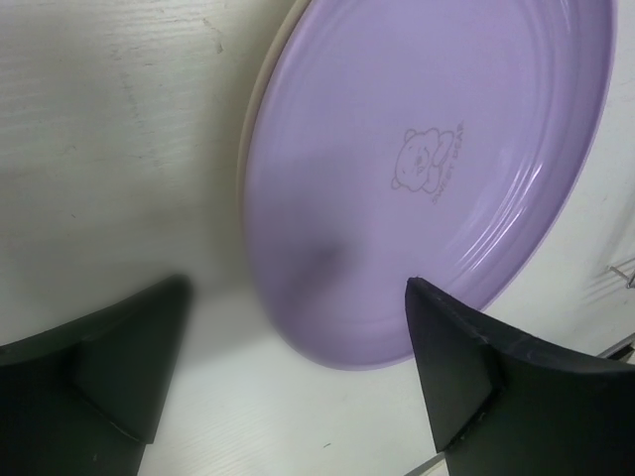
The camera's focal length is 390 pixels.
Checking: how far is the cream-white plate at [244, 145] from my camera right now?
0.124 meters
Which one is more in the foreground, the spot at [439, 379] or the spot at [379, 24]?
the spot at [439, 379]
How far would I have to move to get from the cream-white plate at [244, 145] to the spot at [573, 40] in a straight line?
0.161 meters
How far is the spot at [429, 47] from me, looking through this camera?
0.149 meters
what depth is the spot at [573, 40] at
0.175 meters
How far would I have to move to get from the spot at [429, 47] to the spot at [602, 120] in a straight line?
0.181 meters
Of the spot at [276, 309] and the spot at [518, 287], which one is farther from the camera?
the spot at [518, 287]
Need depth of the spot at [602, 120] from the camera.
0.254 meters
